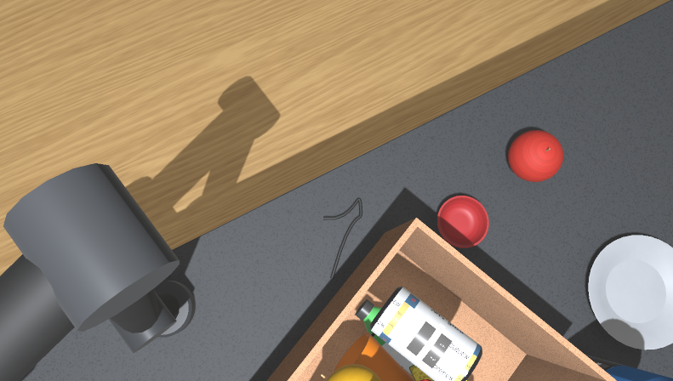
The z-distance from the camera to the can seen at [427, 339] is 596 millimetres.
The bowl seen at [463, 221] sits 852 millimetres from the camera.
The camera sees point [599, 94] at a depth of 912 millimetres.
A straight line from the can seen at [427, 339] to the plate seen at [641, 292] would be 470 millimetres long.
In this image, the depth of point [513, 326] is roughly 724 millimetres.
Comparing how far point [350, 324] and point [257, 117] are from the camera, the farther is point [257, 117].
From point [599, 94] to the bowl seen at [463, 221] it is 334 millimetres.
